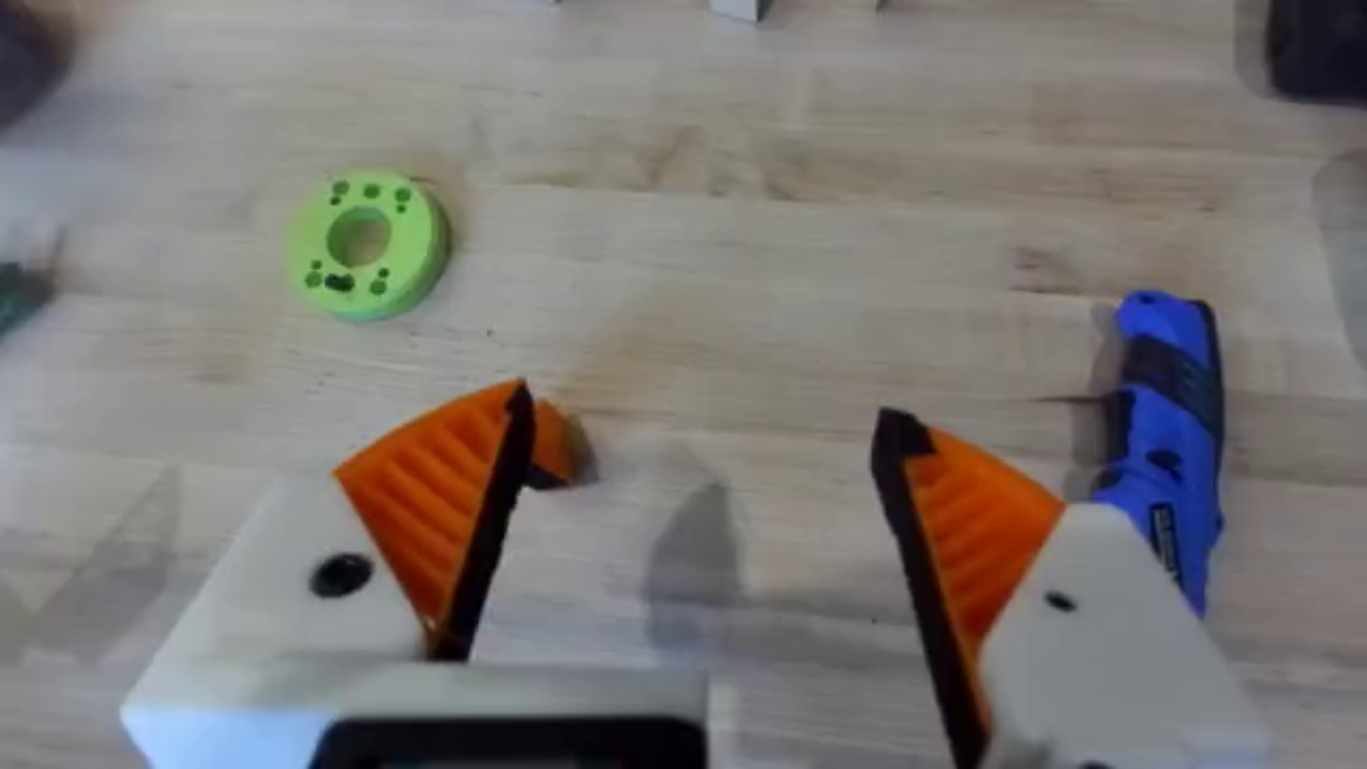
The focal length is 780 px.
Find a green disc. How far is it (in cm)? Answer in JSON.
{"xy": [368, 231], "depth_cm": 46.0}
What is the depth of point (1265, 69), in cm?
44.7
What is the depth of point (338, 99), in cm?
49.0
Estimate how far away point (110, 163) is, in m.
0.49
